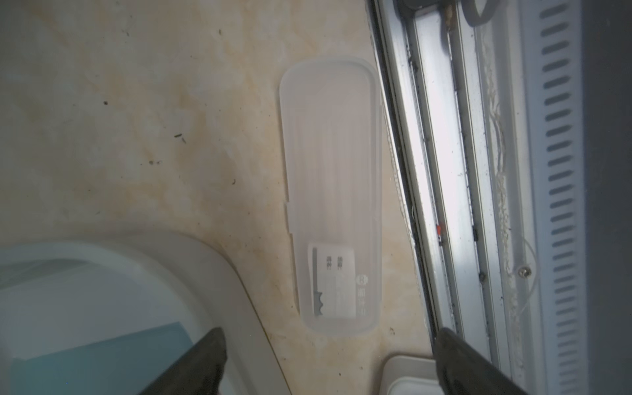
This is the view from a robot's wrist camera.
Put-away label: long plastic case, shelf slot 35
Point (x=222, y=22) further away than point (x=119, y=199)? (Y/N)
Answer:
N
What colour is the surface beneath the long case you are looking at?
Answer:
Mottled beige
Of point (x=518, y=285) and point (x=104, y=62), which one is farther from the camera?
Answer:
Point (x=518, y=285) is further.
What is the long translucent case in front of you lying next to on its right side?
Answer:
Grooved metal tracks
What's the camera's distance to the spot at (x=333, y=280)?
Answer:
19.3 centimeters from the camera.
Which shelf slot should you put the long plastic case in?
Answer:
The long plastic case should go in shelf slot 35.
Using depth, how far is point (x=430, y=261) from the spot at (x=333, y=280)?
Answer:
Somewhere around 9.0 centimeters.
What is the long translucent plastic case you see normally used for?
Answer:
It is normally used for storing small items such as pens or pencils.
